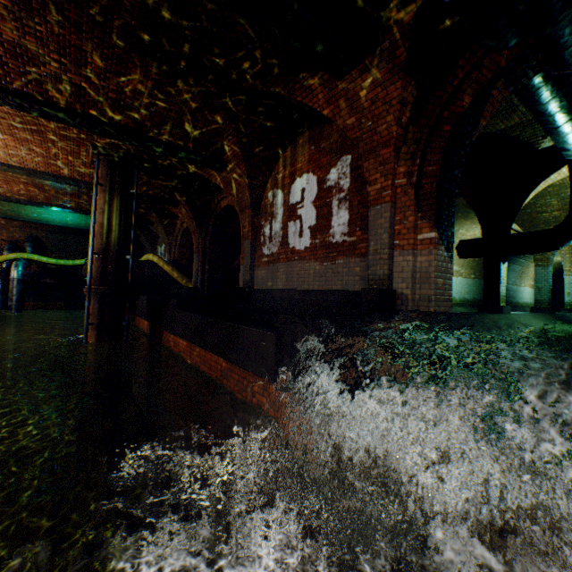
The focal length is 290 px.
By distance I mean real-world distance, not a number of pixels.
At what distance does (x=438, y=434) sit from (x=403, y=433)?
0.32m

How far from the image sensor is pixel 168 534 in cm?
600

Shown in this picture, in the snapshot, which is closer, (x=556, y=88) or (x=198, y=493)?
(x=556, y=88)

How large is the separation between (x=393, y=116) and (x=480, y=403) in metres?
4.42

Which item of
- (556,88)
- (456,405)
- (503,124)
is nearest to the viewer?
(456,405)

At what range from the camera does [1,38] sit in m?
4.88

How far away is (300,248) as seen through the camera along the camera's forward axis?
732 cm

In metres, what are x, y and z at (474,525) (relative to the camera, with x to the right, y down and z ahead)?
(1.41, 1.80, 2.14)

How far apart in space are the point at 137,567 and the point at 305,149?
31.9 feet

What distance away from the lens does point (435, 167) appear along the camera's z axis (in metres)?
4.64

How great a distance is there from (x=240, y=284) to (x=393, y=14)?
24.5ft

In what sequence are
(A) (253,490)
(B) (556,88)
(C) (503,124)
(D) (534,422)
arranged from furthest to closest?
1. (C) (503,124)
2. (B) (556,88)
3. (A) (253,490)
4. (D) (534,422)

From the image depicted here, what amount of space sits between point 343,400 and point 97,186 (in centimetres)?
953

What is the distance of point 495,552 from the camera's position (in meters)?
2.03

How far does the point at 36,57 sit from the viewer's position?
523 cm

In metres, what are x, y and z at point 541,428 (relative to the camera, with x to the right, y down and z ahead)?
(1.95, 1.09, 2.18)

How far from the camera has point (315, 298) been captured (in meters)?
6.61

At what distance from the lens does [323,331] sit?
11.5 ft

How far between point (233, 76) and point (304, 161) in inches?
98.8

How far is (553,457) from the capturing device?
6.26 ft

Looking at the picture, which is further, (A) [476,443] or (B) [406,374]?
(B) [406,374]

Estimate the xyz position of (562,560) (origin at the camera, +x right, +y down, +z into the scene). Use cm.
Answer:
(170, 169, 176)

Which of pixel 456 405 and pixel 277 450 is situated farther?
pixel 277 450
